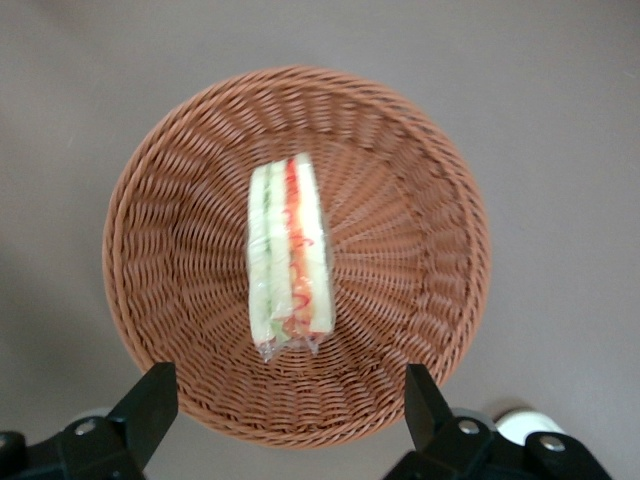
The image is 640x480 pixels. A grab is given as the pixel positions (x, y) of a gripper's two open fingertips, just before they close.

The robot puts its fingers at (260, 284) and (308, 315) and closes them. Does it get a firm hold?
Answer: No

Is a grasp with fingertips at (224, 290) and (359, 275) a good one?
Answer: Yes

